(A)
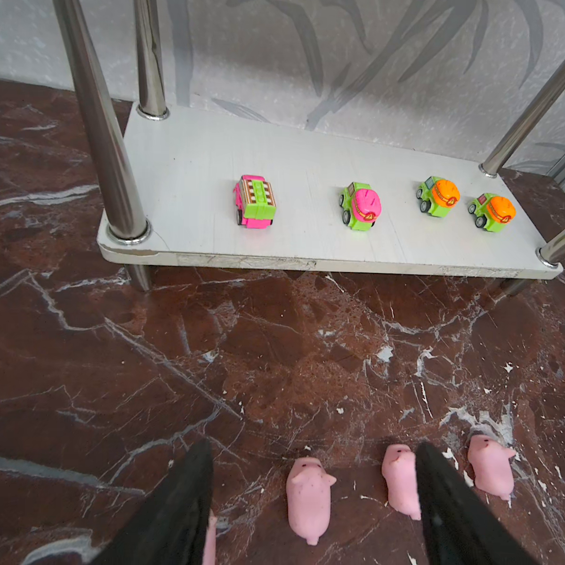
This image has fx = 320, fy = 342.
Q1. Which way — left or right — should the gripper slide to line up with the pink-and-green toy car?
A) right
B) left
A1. B)

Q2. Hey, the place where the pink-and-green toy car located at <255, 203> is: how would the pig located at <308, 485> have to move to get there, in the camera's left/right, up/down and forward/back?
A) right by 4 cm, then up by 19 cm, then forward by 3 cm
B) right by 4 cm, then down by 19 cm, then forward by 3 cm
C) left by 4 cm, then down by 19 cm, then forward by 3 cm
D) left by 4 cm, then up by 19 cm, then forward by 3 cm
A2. D)

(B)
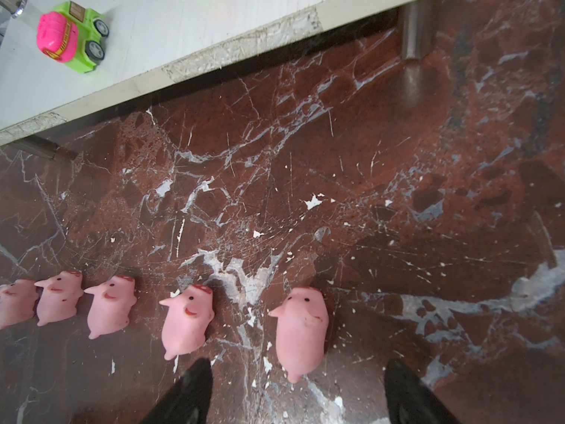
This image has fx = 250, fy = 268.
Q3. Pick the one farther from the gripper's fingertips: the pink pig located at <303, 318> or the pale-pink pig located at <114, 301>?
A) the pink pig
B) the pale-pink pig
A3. B)

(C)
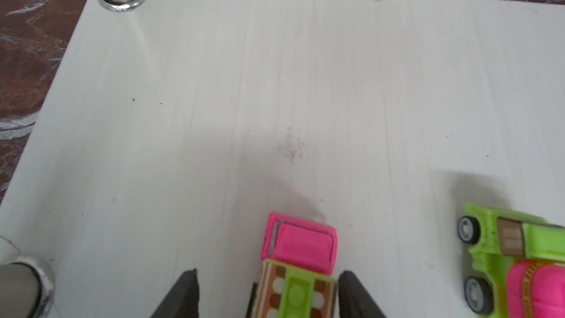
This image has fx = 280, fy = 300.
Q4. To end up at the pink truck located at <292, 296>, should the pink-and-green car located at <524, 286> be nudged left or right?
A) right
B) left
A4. B)

